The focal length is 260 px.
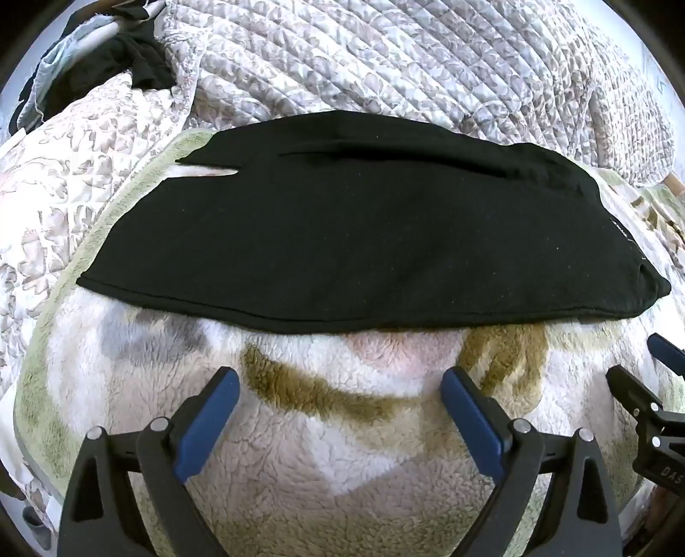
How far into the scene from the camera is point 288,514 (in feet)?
0.229

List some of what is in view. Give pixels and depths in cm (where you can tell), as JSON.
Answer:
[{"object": "quilted floral bedspread", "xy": [385, 60]}, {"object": "fleece blanket", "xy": [343, 450], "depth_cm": 8.8}]

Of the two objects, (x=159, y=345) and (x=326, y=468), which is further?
(x=159, y=345)

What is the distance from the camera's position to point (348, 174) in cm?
20.7

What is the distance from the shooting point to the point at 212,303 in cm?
12.5

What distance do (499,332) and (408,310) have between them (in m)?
0.050

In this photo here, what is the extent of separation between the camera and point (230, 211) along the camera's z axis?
0.557 ft

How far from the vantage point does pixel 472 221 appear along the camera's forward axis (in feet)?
0.508

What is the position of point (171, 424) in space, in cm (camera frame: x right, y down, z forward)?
(-5.3, 4.1, 6.4)

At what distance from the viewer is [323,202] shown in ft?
0.584

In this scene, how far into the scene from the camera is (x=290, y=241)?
0.502ft

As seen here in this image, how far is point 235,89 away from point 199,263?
352mm

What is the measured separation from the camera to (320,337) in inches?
4.98

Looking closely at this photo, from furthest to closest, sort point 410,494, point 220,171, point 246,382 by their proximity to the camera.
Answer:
point 220,171 → point 246,382 → point 410,494

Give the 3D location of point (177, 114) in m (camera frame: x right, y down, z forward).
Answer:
(-0.257, -0.286, 0.287)

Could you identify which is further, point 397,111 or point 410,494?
point 397,111

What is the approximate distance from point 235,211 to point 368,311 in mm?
119

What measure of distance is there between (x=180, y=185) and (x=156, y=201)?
2.9 cm
